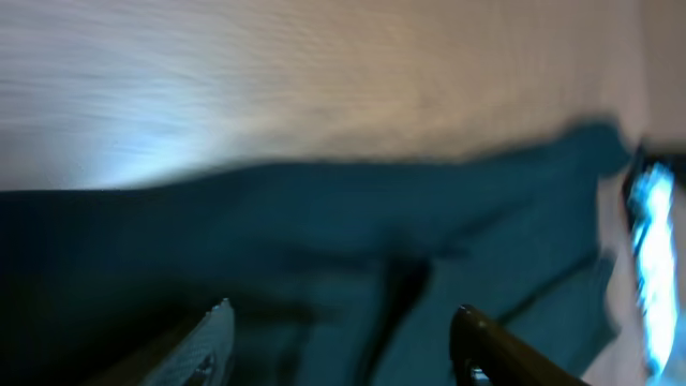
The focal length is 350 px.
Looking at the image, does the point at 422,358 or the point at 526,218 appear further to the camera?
the point at 526,218

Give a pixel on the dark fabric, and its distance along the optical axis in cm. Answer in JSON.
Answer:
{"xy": [354, 236], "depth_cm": 19.5}

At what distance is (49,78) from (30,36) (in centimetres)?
1.4

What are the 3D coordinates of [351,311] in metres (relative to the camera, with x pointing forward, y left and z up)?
(0.191, -0.004, -0.064)

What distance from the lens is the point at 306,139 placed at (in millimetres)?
178

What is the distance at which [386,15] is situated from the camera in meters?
0.22

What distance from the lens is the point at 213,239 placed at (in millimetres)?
146

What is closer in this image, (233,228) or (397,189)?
(233,228)

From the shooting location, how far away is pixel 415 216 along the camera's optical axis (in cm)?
22.8

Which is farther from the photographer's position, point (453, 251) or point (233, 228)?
point (453, 251)

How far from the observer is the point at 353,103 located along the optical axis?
198 millimetres

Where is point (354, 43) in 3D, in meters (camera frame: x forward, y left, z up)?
(0.200, -0.006, 0.087)

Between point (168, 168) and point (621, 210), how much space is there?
24.90 inches

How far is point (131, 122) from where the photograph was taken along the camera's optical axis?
129 millimetres

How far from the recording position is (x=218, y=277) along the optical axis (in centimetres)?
14.7

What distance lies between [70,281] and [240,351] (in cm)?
7.1

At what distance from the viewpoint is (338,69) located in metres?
0.19

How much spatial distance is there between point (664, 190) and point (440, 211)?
557 millimetres
